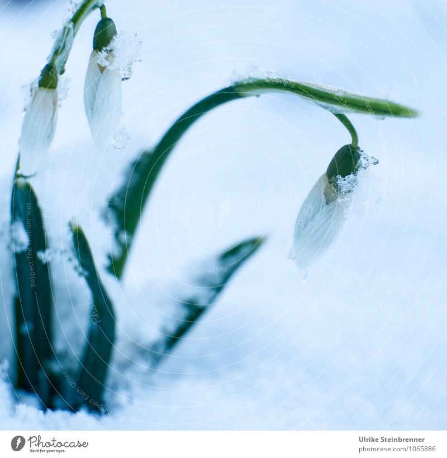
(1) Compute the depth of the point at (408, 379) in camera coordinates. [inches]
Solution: 4.4 in
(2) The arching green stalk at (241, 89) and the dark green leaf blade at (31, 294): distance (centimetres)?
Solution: 5.1 cm
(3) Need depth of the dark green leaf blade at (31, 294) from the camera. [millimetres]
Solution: 111 mm
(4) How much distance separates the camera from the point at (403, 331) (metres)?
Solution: 0.113 m
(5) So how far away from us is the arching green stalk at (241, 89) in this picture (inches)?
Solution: 4.4 in
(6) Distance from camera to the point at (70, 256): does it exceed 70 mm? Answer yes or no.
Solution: yes
